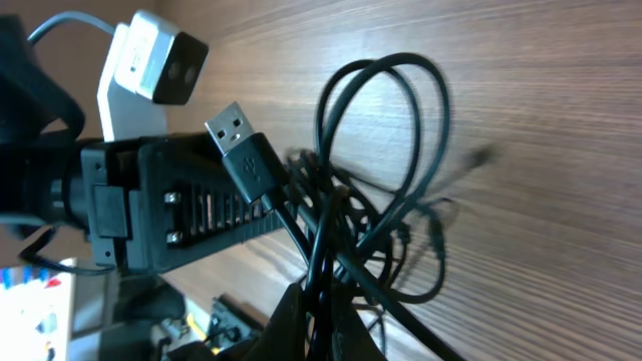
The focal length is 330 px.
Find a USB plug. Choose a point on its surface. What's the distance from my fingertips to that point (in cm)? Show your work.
Where the fingertips would meet: pixel (317, 299), depth ≈ 9.5 cm
USB plug: pixel (253, 164), depth ≈ 11.0 cm
Ahead = object depth - fingertip depth = 11.0 - 9.5 = 1.5 cm
Right of the fingertips ≈ -2.2 cm
Down from the fingertips ≈ -4.0 cm
Distance = sqrt(ahead^2 + right^2 + down^2) = sqrt(1.5^2 + (-2.2)^2 + (-4.0)^2) = 4.8 cm
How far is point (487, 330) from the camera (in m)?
0.315
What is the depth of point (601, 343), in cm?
26.2
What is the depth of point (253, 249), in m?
0.545
